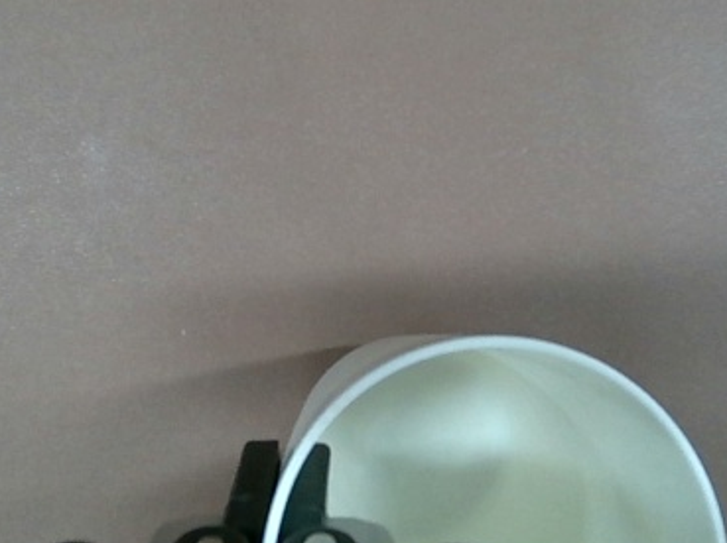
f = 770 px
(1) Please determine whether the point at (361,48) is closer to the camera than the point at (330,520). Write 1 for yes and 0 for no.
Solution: 0
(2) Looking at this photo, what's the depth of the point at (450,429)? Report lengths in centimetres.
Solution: The camera is 20.4 centimeters from the point at (450,429).
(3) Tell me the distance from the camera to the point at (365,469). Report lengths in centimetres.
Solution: 20.4 centimeters or so.
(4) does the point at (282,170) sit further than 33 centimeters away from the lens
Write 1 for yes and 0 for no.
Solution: 0
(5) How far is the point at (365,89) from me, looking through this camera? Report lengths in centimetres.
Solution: Roughly 21.2 centimeters from the viewpoint.
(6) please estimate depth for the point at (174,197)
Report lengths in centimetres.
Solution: Close to 20.6 centimeters.
